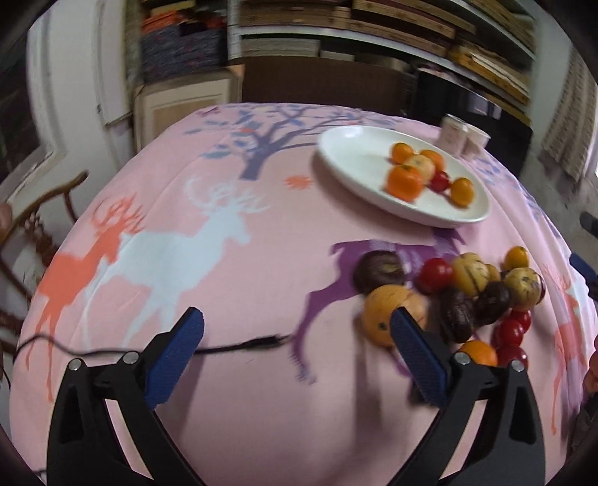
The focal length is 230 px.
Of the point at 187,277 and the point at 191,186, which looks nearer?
the point at 187,277

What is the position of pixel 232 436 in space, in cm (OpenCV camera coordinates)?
(-3.6, 10.9, 9.5)

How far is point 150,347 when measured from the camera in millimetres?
71

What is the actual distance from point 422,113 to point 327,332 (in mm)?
1205

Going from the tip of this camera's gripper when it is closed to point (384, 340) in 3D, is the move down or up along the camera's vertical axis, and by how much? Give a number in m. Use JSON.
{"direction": "down", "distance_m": 0.026}

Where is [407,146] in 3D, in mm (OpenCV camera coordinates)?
(165, -145, 285)

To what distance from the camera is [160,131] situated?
1004 mm

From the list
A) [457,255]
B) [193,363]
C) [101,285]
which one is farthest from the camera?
[457,255]

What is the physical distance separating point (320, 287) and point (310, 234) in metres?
0.056

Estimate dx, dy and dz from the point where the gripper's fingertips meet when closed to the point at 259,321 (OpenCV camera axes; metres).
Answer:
(-0.024, 0.016, 0.019)

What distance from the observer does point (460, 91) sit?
2.432 feet

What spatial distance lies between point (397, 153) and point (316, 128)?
0.179 meters

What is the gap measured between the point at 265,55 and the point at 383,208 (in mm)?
1118

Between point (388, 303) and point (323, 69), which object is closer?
point (388, 303)

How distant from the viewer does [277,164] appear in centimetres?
29.4

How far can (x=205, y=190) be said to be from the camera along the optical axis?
24.3 cm

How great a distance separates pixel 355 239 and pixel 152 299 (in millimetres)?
182

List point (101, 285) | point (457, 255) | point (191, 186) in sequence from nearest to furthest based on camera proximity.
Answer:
point (101, 285) < point (457, 255) < point (191, 186)

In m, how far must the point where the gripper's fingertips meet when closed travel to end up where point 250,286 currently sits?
0.050

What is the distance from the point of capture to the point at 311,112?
478 mm

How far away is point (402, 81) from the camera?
863 millimetres

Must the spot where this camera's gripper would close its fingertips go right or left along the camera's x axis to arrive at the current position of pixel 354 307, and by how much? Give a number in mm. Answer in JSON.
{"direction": "right", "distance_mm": 44}

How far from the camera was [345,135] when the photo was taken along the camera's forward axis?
1.072ft

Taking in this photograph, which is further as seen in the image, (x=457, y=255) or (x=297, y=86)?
(x=297, y=86)

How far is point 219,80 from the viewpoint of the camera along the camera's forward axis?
879 mm

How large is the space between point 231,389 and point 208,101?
1226 millimetres

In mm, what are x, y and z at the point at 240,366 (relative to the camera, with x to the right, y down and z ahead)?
(-34, 75, 127)
